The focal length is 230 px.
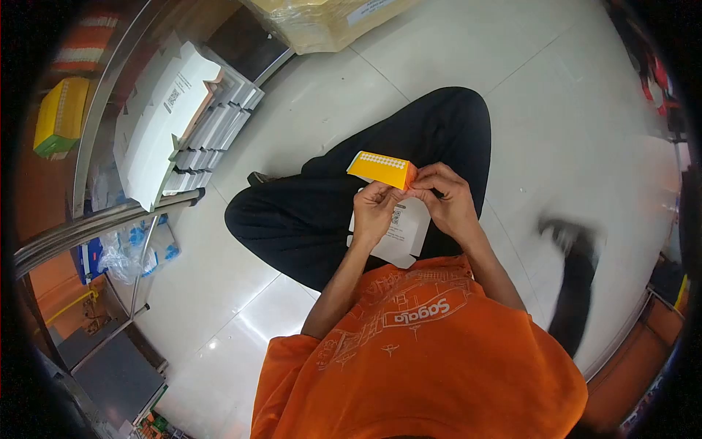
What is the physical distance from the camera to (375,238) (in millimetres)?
354

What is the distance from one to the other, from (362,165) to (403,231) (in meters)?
0.157

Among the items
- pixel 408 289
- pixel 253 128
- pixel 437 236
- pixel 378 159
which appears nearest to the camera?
pixel 408 289

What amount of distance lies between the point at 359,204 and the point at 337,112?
346 mm

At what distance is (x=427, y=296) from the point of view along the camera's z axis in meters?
0.284

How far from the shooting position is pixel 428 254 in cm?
40.1

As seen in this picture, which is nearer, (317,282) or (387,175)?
(387,175)

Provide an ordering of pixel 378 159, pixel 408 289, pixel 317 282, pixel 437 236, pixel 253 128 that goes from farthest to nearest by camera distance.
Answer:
pixel 253 128 > pixel 317 282 > pixel 437 236 > pixel 378 159 > pixel 408 289

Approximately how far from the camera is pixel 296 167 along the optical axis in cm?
55.6

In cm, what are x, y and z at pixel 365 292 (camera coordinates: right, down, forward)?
(2.0, 13.9, 42.9)

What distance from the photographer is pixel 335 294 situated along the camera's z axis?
359 mm

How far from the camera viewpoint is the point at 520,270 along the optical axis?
0.597 metres

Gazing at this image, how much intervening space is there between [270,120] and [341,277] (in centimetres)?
51.0

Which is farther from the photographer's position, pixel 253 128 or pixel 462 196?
pixel 253 128

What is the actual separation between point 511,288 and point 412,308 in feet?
0.631

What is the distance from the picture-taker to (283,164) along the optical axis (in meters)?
0.571

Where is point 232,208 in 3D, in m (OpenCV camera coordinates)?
(-0.264, -0.029, 0.429)

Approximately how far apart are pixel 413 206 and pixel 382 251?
112 millimetres

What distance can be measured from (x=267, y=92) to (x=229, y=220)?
0.448 m

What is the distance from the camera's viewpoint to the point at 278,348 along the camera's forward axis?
1.054ft

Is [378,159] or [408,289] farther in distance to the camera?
[378,159]

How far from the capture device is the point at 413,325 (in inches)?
9.88

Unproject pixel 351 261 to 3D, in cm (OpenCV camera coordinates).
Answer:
(-0.6, 6.4, 35.9)
